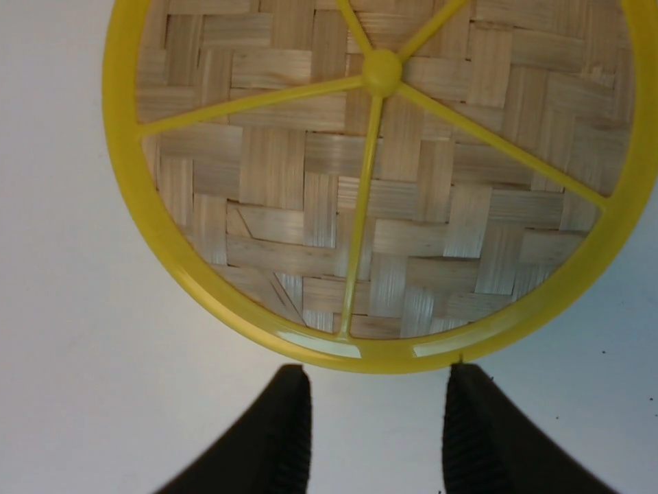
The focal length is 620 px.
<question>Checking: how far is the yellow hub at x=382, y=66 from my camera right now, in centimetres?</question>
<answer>21.6 cm</answer>
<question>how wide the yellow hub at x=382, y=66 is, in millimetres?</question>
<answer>13 mm</answer>
